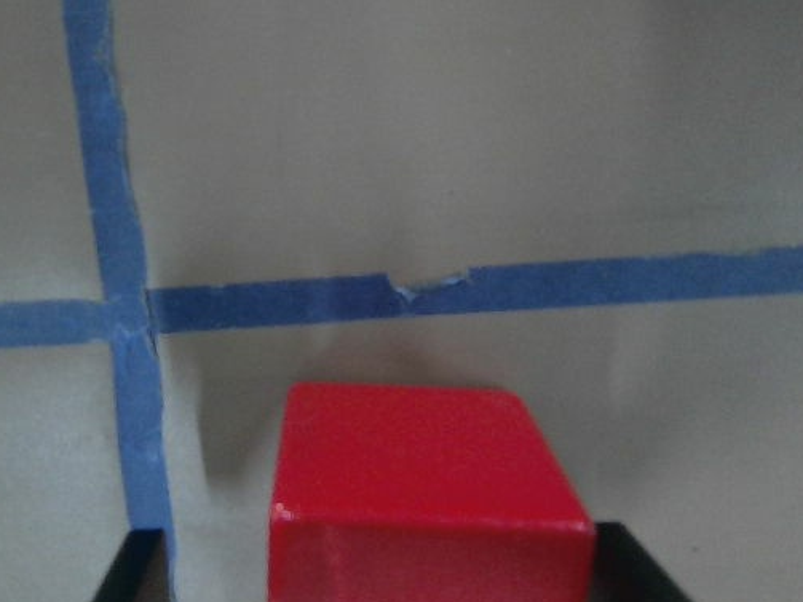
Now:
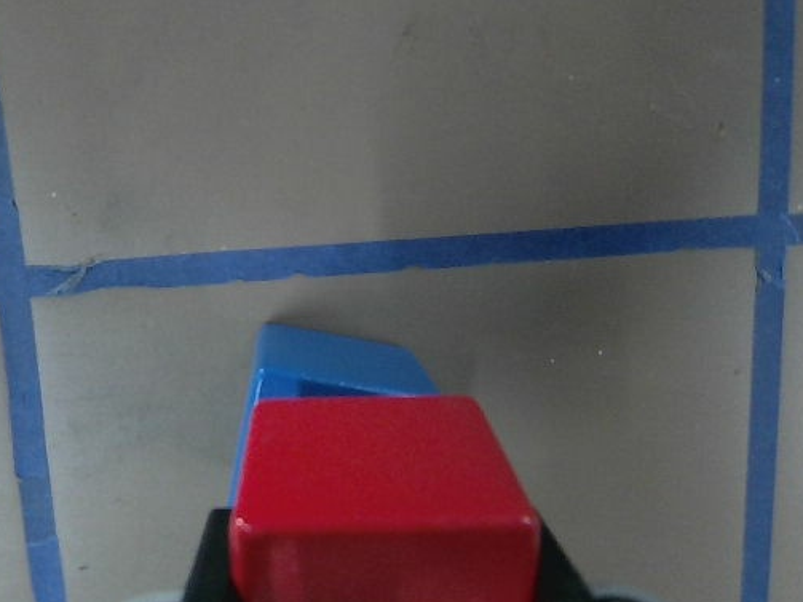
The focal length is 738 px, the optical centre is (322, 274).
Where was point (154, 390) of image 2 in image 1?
out of view
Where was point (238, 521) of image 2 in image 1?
moved
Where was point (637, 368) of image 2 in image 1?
out of view
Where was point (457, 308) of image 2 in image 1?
out of view
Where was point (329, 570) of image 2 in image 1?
moved
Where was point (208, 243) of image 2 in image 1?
out of view
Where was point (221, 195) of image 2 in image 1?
out of view
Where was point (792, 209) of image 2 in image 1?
out of view
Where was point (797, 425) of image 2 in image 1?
out of view
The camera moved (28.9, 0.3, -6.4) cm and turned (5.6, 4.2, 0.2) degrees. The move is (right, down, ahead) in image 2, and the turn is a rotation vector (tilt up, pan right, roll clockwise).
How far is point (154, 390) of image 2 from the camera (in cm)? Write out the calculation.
Match in image 1: out of view, so can't triangulate
Estimated depth: about 23.2 cm
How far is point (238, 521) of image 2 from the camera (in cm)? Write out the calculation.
Match in image 1: it moved, so can't triangulate
Estimated depth: about 12.3 cm
